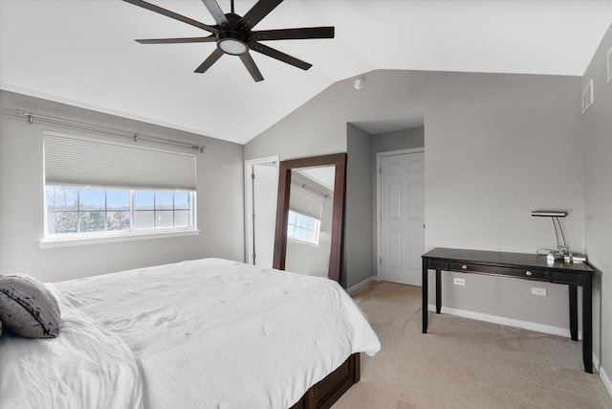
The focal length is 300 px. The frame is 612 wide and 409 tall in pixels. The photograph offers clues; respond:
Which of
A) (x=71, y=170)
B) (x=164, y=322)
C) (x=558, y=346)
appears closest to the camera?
(x=164, y=322)

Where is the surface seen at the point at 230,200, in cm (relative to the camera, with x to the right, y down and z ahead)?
(-126, -6, 504)

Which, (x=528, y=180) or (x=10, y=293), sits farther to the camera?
(x=528, y=180)

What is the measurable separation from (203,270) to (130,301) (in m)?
0.79

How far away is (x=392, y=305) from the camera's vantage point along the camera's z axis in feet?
12.0

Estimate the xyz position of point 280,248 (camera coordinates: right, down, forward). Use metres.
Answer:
(-0.38, 0.66, 4.53)

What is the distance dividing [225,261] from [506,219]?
2.79m

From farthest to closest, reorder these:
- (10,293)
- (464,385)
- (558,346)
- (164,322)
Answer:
(558,346) > (464,385) > (164,322) > (10,293)

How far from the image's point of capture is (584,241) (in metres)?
2.61

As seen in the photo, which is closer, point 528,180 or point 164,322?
point 164,322

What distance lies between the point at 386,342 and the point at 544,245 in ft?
5.68

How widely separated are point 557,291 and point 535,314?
30 centimetres

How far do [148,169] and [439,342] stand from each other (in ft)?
12.9

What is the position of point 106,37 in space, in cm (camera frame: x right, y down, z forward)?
(-177, -148, 267)

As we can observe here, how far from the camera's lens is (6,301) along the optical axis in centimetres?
110

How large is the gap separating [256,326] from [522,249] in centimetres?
276

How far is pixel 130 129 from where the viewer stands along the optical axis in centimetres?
380

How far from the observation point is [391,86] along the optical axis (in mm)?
3730

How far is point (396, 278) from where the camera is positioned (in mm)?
4652

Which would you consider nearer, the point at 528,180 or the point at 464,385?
the point at 464,385

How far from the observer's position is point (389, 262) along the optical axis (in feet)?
15.4

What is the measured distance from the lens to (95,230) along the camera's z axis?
3592mm

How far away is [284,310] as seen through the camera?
163 centimetres
